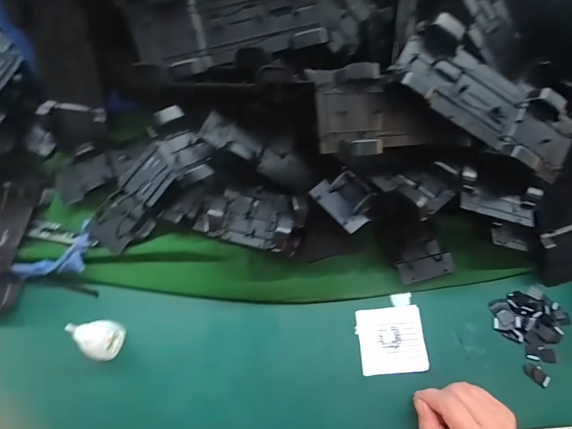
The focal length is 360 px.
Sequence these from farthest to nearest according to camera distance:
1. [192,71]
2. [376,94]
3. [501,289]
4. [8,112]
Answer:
[8,112] → [501,289] → [192,71] → [376,94]

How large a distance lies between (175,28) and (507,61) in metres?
0.377

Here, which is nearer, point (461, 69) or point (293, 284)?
point (461, 69)

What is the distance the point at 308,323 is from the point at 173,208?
214mm

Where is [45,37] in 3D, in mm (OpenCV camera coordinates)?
(-267, -198, 428)

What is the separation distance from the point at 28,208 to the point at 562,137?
1.990 ft

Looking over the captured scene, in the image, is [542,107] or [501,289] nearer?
[542,107]

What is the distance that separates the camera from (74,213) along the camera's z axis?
0.479m

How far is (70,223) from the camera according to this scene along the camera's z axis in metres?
0.476

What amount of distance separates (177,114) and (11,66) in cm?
25.7

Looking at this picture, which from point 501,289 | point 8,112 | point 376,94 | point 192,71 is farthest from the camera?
point 8,112

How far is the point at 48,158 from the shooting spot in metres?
0.513

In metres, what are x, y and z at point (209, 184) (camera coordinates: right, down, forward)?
(-0.092, -0.036, 0.453)

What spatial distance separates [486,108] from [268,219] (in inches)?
9.70

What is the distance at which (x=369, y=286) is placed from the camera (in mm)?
408

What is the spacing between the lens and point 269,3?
35.8 centimetres

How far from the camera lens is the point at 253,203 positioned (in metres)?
0.388

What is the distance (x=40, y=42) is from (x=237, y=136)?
0.254 meters

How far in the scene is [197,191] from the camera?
45.6 centimetres

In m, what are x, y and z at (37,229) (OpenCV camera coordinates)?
(-0.297, 0.018, 0.460)

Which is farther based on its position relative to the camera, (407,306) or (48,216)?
(48,216)

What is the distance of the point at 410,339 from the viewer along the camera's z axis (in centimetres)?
38.8

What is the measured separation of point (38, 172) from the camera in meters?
0.487
